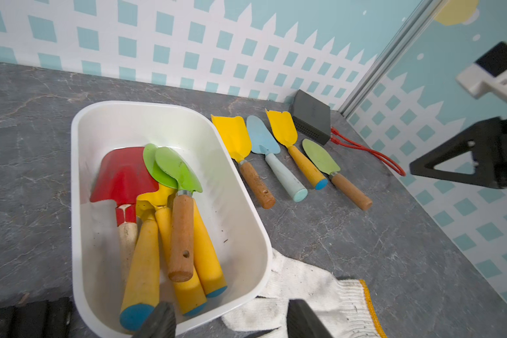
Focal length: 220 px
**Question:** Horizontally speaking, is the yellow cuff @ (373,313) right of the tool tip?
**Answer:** yes

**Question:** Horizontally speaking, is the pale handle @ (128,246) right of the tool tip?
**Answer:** no

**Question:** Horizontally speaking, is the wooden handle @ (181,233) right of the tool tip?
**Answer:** no

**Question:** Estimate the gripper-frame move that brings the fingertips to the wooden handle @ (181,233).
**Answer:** 1.7 inches left, 1.6 inches down, 4.1 inches forward

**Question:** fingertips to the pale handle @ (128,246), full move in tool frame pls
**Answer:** 3.6 inches left, 1.9 inches down, 3.8 inches forward

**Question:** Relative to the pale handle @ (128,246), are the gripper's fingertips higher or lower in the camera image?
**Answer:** lower

